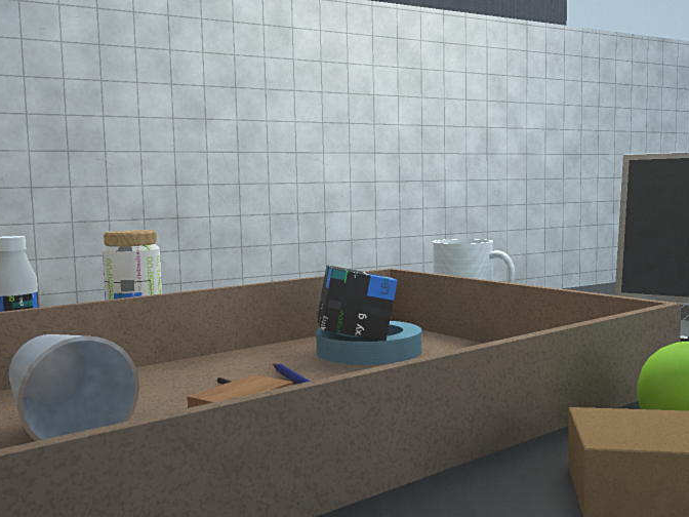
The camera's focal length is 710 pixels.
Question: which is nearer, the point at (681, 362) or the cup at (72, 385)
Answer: point at (681, 362)

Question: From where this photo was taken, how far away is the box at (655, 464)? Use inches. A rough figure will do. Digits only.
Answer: 15

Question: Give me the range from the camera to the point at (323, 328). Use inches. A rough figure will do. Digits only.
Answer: 28

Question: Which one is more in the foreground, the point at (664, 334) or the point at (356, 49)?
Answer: point at (664, 334)

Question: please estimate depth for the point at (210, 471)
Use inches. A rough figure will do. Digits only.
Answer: 14

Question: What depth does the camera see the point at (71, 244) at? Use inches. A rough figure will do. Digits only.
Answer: 44

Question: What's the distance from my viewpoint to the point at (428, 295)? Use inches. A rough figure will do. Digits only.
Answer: 34

